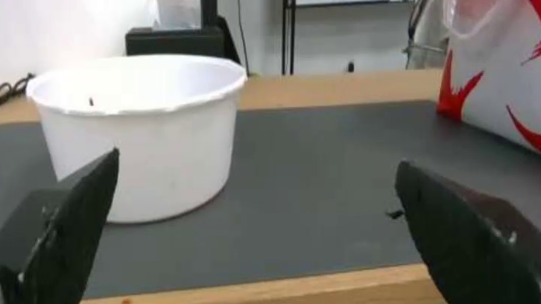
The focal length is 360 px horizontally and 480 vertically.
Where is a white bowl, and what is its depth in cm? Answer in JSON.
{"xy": [140, 131], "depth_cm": 30.9}
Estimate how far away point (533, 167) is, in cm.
43.4
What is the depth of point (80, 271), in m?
0.104
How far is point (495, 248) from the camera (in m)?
0.083
